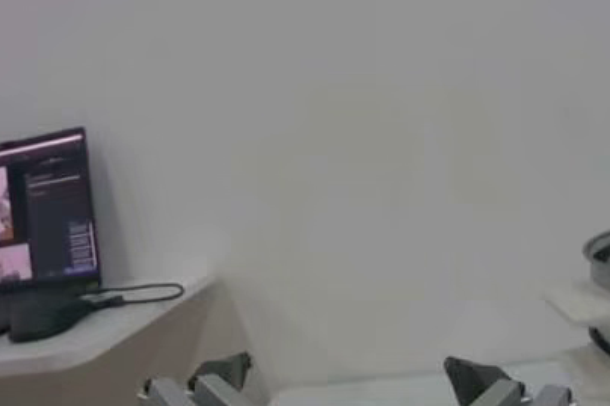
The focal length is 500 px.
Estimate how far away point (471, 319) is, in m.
0.74
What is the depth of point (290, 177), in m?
0.77
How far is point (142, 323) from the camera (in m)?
0.58
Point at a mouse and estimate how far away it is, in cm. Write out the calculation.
Pixel: (47, 316)
Edges: (10, 325), (101, 307)
Apparent size = √((101 - 10)² + (325 - 307)²) = 93 px
Real size ≈ 10.7 cm
Depth = focal length · real size / apparent size = 500 · 10.7 / 93 = 57.5 cm
